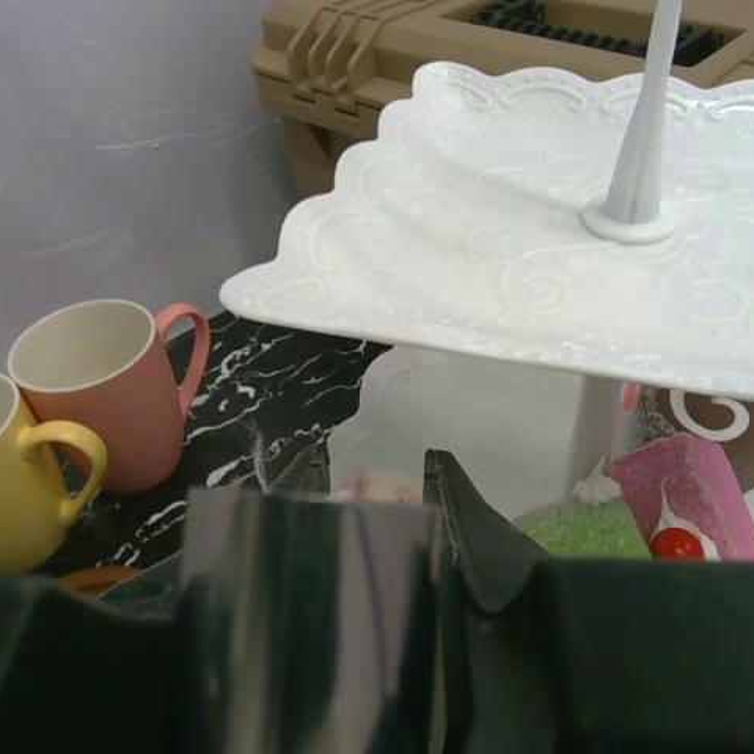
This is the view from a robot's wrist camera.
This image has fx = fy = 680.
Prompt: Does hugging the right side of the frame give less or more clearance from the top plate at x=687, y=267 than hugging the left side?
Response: less

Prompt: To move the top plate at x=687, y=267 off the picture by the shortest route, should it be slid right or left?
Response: right

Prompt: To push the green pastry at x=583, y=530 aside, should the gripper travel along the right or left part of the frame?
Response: right

